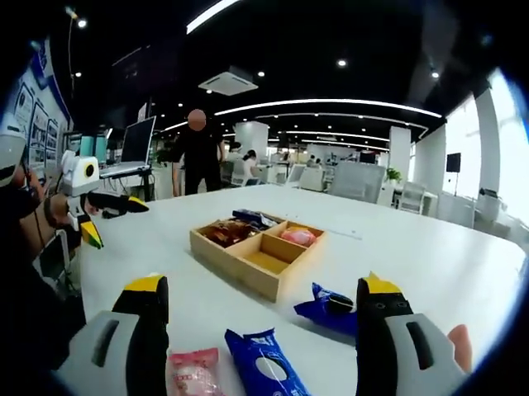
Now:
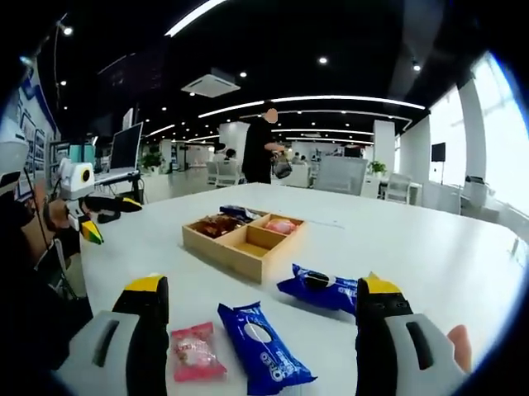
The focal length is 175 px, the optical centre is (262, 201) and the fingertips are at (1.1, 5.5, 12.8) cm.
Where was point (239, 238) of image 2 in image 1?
[252, 247]
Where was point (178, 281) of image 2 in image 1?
[183, 294]
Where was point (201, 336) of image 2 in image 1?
[205, 364]
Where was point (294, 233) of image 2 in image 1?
[314, 245]
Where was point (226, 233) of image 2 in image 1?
[239, 241]
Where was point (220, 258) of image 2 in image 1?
[230, 270]
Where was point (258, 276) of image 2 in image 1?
[272, 295]
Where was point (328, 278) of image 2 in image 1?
[352, 302]
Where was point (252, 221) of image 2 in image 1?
[268, 229]
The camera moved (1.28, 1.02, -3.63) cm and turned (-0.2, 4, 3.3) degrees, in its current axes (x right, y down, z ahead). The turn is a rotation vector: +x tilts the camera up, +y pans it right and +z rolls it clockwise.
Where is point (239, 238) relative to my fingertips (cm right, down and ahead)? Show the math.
Same point in image 1: (252, 247)
Lens distortion: small
Corrected for the turn = (252, 247) rotated by (0.2, -4, -3.3) degrees = (242, 247)
Shift in y = 247 − 238 = 9 px, too small to triangulate
Depth by eye ≈ 35.4 cm
Right of the camera ≈ -4.9 cm
Down from the camera ≈ 7.7 cm
From the fingertips = (right, down, depth) − fingertips = (-4.9, 7.7, 35.4) − (1.1, 5.5, 12.8) = (-6.0, 2.2, 22.6) cm
Between the fingers? no
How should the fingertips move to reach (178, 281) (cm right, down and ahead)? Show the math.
Same point in image 1: (183, 294)
Lens distortion: too large to triangulate
Depth by eye ≈ 23.4 cm
Right of the camera ≈ -13.4 cm
Down from the camera ≈ 12.9 cm
From the fingertips = (right, down, depth) − fingertips = (-13.4, 12.9, 23.4) − (1.1, 5.5, 12.8) = (-14.5, 7.4, 10.6) cm
Between the fingers? no
